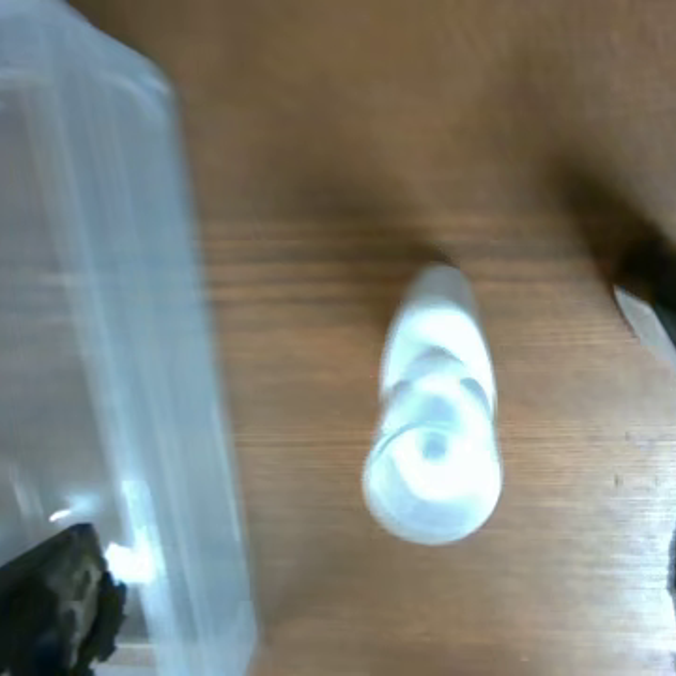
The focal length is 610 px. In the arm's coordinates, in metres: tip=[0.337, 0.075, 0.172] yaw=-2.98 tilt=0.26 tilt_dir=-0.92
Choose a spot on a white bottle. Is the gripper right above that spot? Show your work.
White bottle: pixel (434, 472)
Spot straight below the gripper: (387, 456)
Gap right in the picture ≈ 0.011 m
Gap up in the picture ≈ -0.004 m
Picture right, in the arm's axes = (cos(yaw), sin(yaw)) = (cos(-2.98), sin(-2.98)) = (-0.987, -0.161)
Picture up, in the arm's axes = (-sin(yaw), cos(yaw)) = (0.161, -0.987)
Move = gap right × picture right + gap up × picture up = 0.011 × (-0.987, -0.161) + (-0.004) × (0.161, -0.987) = (-0.012, 0.002) m
Goal = tip + move = (0.337, 0.075) + (-0.012, 0.002) = (0.325, 0.077) m
Length of the move = √((-0.012)² + 0.002²) = 0.012 m
Lined up (within 0.02 m)? 0.012 < 0.02, so yes
